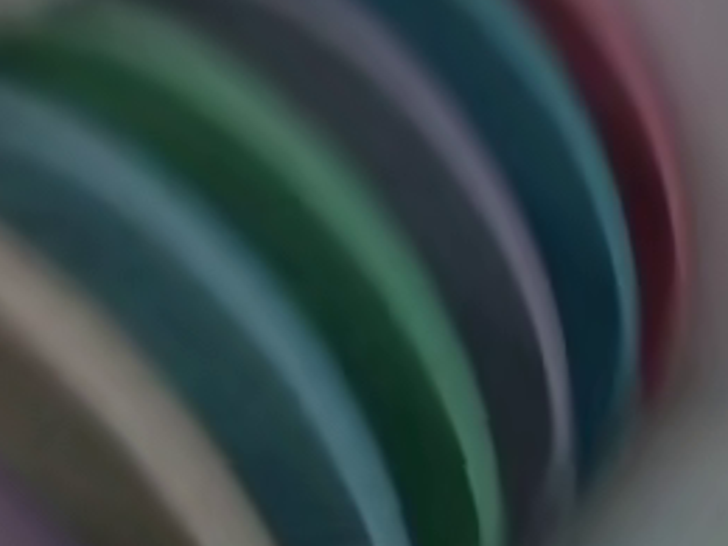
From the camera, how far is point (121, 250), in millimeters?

351

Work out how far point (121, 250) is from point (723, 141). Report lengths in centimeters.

17.4

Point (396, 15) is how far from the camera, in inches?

16.1

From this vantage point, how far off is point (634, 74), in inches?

17.1

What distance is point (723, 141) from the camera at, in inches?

17.5

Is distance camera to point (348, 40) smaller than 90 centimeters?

Yes.

